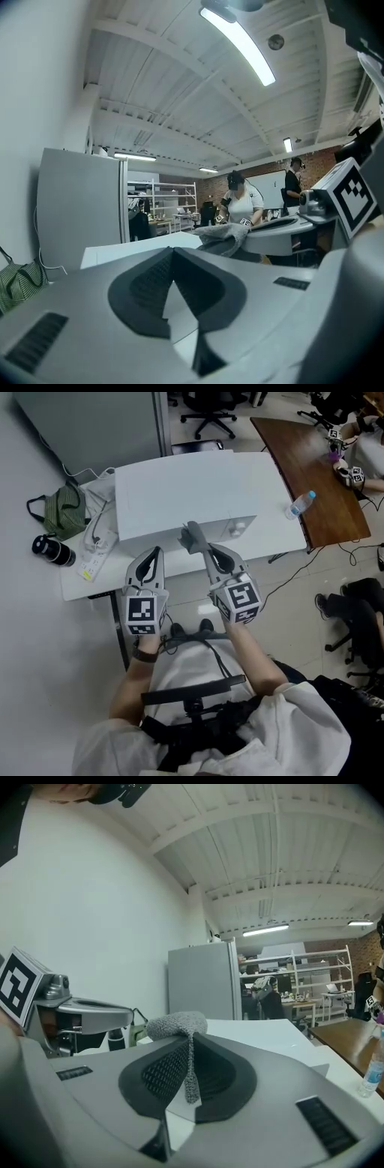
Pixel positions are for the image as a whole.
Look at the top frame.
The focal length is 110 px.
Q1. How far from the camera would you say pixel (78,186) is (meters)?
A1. About 0.447 meters.

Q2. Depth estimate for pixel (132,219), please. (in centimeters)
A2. About 157.3 centimeters.

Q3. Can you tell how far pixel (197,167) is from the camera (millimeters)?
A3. About 4915 millimeters.

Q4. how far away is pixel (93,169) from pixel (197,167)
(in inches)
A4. About 180.2 inches.

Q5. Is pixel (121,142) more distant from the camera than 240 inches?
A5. No.

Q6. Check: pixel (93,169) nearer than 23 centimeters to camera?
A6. No.

